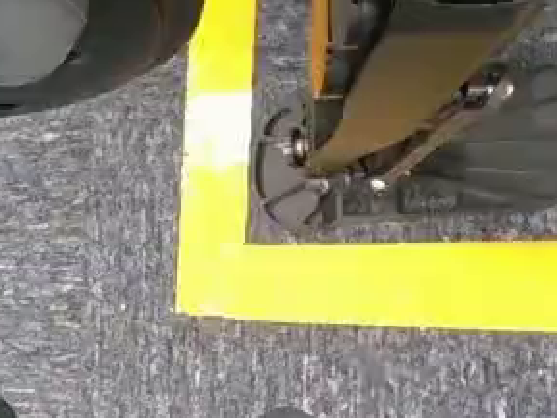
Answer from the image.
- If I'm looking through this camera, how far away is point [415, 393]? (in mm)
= 623
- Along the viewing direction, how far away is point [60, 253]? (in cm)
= 77.1
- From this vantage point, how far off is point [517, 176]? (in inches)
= 23.9
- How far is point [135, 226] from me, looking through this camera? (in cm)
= 74.2
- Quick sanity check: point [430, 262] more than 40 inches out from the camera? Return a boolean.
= False
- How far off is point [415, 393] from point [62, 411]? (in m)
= 0.325
